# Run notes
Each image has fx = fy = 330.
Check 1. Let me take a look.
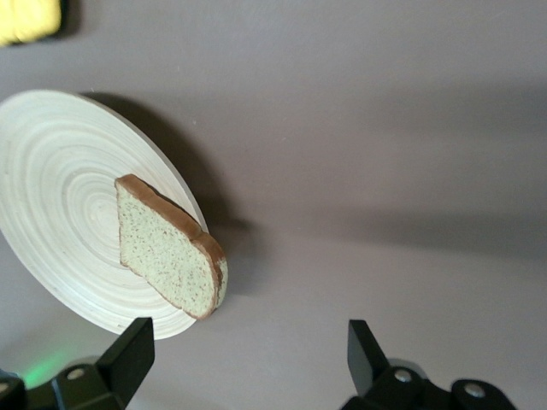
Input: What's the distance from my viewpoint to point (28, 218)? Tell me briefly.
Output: In camera coordinates, point (28, 218) has a depth of 394 mm.
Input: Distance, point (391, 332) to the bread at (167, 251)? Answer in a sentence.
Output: The real-world distance between point (391, 332) and the bread at (167, 251) is approximately 233 mm.
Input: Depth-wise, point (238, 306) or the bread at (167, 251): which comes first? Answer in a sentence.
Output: Between the bread at (167, 251) and point (238, 306), the nearer to the camera turns out to be the bread at (167, 251).
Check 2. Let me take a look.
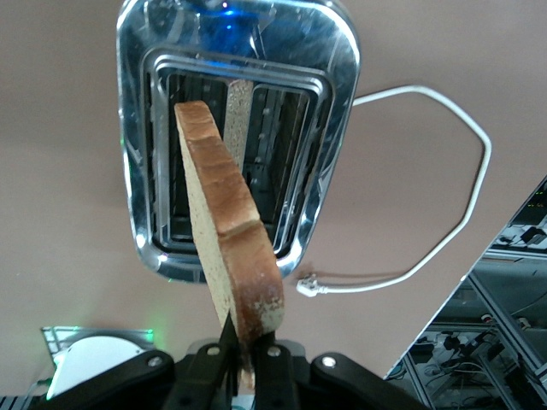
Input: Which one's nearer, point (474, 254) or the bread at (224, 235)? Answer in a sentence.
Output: Point (474, 254) and the bread at (224, 235) differ in depth, and the closer of them is the bread at (224, 235).
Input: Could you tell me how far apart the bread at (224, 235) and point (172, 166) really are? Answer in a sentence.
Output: The actual distance between the bread at (224, 235) and point (172, 166) is close to 144 mm.
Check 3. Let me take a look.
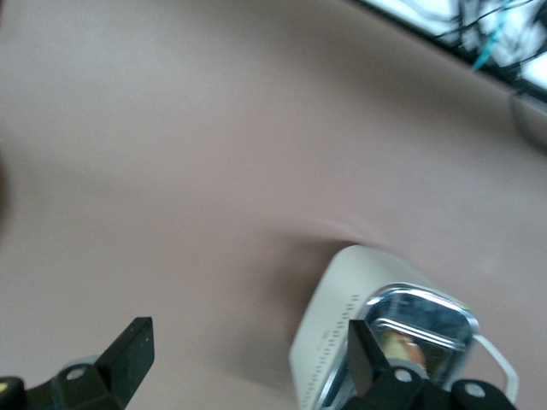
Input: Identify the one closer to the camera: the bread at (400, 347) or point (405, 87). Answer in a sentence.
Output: Between the bread at (400, 347) and point (405, 87), the one that comes first in depth is the bread at (400, 347).
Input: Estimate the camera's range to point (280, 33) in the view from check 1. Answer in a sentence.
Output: Measured from the camera, point (280, 33) in the view from check 1 is 246 mm away.
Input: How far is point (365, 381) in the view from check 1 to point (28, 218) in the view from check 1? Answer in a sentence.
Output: The direct distance between point (365, 381) in the view from check 1 and point (28, 218) in the view from check 1 works out to 433 mm.
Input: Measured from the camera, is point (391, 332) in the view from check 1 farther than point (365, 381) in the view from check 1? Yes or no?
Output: Yes
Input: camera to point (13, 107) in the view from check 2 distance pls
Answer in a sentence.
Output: The range from the camera to point (13, 107) in the view from check 2 is 370 mm.
